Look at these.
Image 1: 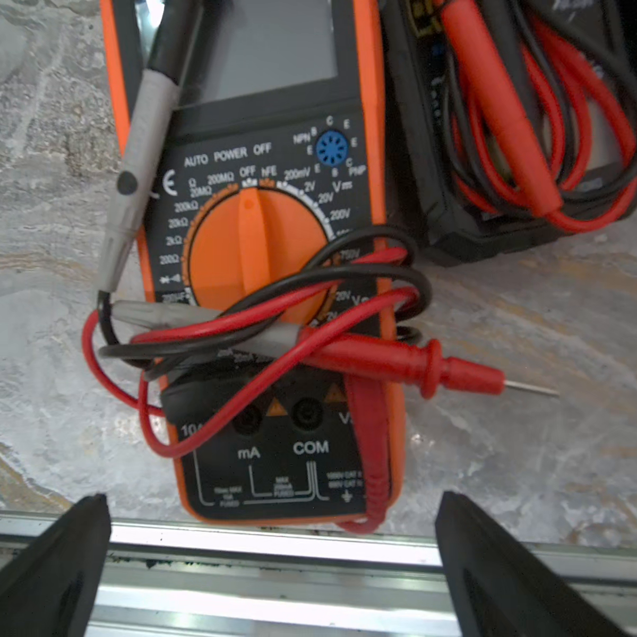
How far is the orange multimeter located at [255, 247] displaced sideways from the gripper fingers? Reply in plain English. For the orange multimeter located at [255, 247]: 0.3 inches to the left.
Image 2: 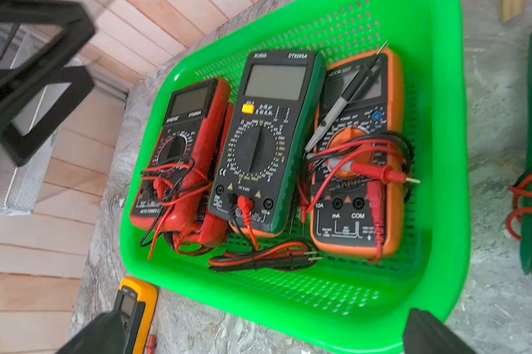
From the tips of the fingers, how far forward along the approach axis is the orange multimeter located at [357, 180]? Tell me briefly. 6.1 inches along the approach axis.
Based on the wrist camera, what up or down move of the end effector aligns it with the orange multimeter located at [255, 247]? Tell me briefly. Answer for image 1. About 2.3 inches up.
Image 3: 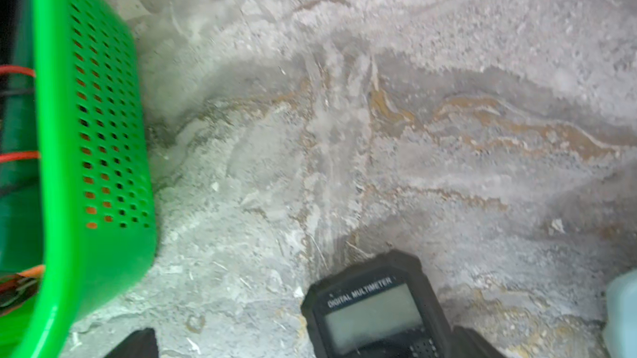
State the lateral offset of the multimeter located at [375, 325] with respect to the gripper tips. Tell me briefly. Around 1.3 inches to the right.
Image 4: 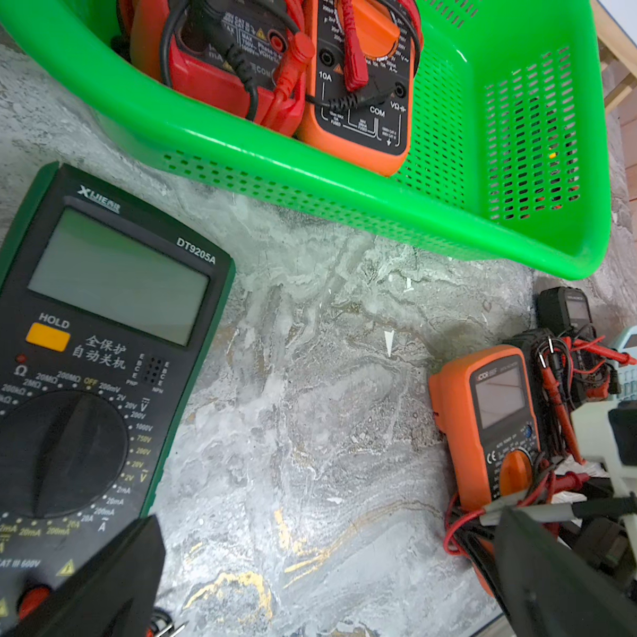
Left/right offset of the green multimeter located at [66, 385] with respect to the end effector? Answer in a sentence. That's 3.9 inches to the left.
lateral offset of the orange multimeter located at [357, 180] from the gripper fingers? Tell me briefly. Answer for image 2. Best guess: 2.9 inches to the right.
